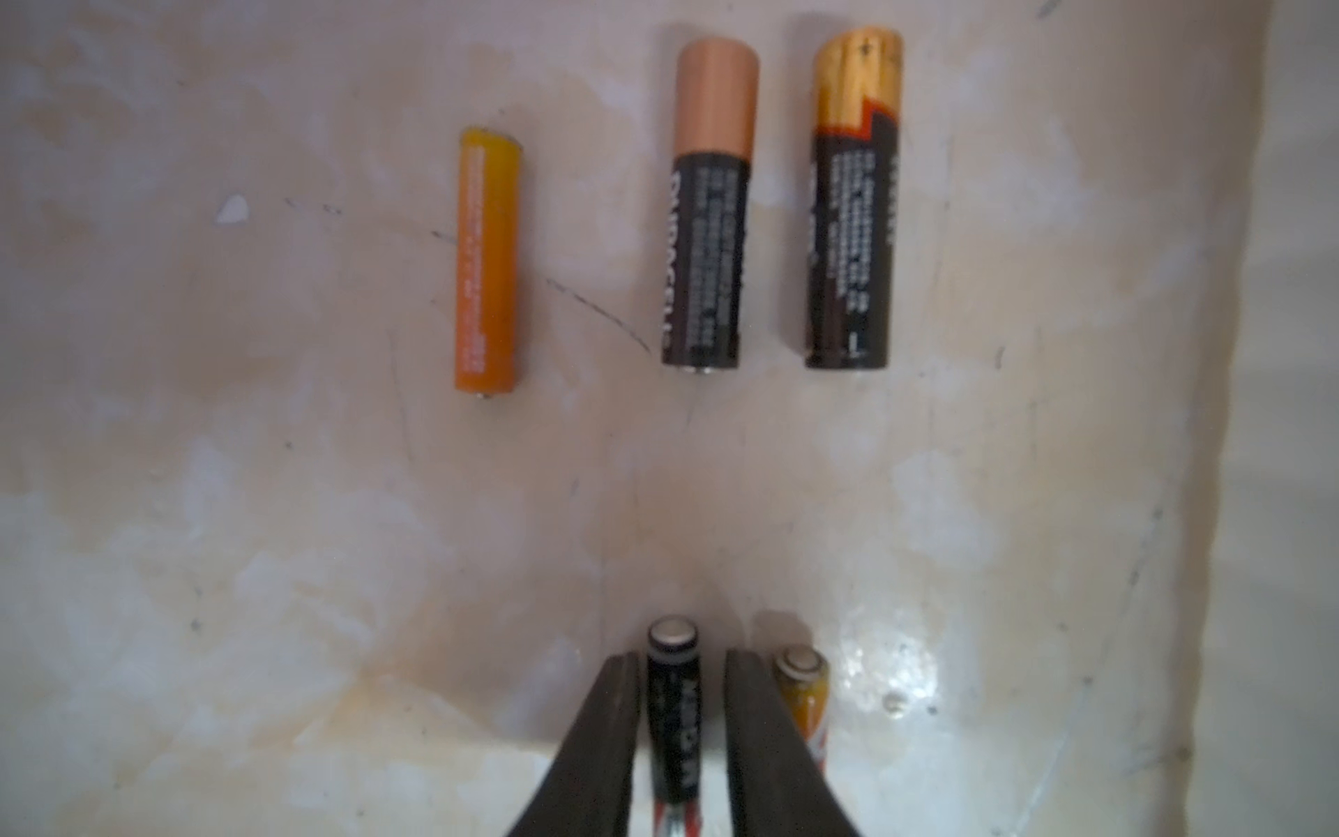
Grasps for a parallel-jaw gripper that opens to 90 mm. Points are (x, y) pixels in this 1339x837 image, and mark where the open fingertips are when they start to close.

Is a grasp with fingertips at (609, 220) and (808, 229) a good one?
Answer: Yes

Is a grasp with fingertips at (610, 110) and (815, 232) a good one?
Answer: Yes

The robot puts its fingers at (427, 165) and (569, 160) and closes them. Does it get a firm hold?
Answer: Yes

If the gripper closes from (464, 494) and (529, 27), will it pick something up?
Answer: Yes

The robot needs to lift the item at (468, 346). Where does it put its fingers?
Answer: [[414, 265], [580, 282]]

